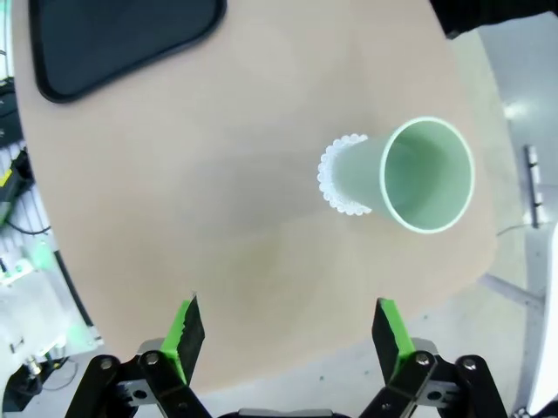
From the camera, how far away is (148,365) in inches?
3.55

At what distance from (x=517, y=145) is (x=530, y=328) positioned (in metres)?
1.304

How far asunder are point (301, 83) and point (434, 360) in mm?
333

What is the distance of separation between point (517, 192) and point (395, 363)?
1820mm

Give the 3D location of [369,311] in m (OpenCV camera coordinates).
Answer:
(0.119, 0.126, 0.405)

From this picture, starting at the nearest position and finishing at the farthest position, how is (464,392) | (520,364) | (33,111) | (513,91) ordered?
1. (464,392)
2. (33,111)
3. (513,91)
4. (520,364)

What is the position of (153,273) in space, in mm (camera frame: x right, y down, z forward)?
(-155, 68, 362)

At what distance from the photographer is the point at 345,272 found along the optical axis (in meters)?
0.392

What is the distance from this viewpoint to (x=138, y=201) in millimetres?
348

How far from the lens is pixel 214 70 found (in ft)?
1.100

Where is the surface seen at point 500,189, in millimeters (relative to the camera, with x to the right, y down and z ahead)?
(1144, -149, 1381)

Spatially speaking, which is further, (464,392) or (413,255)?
(413,255)

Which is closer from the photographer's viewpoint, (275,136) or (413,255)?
(275,136)

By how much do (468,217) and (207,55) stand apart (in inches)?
16.15

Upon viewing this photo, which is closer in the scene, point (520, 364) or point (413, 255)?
point (413, 255)

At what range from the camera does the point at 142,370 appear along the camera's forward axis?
0.090 m

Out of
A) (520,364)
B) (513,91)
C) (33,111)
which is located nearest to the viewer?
(33,111)

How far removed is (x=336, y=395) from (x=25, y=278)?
154.9cm

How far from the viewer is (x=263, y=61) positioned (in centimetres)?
34.1

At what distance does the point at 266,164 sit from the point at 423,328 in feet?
4.906

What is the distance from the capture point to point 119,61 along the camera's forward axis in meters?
0.316

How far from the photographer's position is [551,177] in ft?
4.669

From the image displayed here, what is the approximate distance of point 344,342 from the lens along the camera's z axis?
0.407 meters
